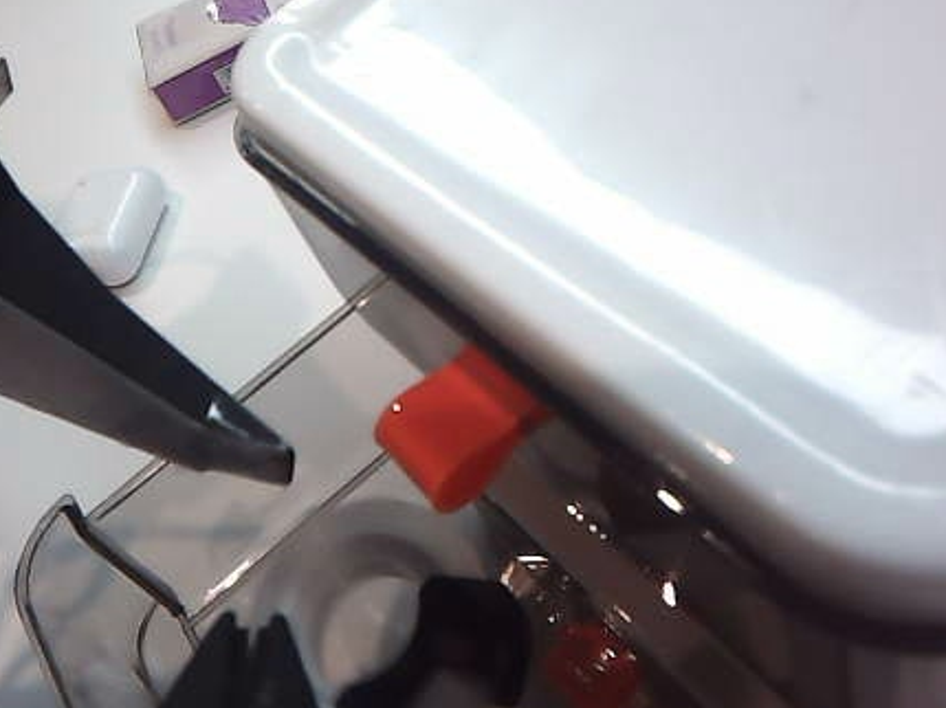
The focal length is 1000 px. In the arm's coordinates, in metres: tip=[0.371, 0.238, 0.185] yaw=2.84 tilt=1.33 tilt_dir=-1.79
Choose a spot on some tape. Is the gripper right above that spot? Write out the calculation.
Tape: at (381, 623)
Spot straight below the gripper: (255, 656)
Error right in the image ≈ -0.030 m, ignoring height (the point only appears right of the landing spot because of the viewpoint)
Error up in the image ≈ 0.068 m
Image right, in the arm's axes = (cos(yaw), sin(yaw)) = (cos(2.84), sin(2.84)) = (-0.955, 0.297)
Image up, in the arm's axes = (-sin(yaw), cos(yaw)) = (-0.297, -0.955)
Move = error right × image right + error up × image up = -0.030 × (-0.955, 0.297) + 0.068 × (-0.297, -0.955) = (0.008, -0.074) m
Target = tip + move = (0.371, 0.238) + (0.008, -0.074) = (0.379, 0.164) m
Distance to move = √(0.008² + (-0.074)²) = 0.074 m
Lined up (within 0.02 m)? 0.074 ≥ 0.02, so no
